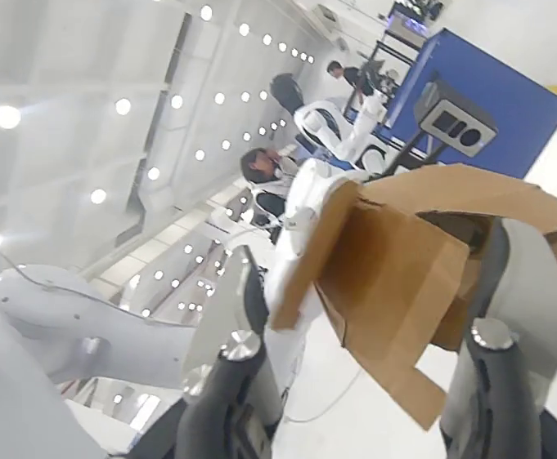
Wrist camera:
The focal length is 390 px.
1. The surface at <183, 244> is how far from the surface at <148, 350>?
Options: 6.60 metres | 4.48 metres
6.60 metres
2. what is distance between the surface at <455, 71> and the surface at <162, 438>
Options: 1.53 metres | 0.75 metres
1.53 metres
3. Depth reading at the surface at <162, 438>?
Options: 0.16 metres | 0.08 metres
0.08 metres
